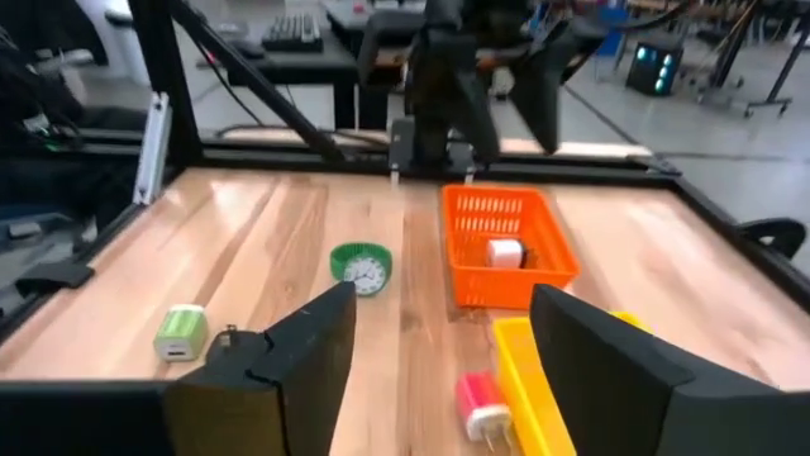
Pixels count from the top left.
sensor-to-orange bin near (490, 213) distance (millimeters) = 489
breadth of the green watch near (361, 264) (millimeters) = 58
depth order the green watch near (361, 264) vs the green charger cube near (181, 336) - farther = green watch
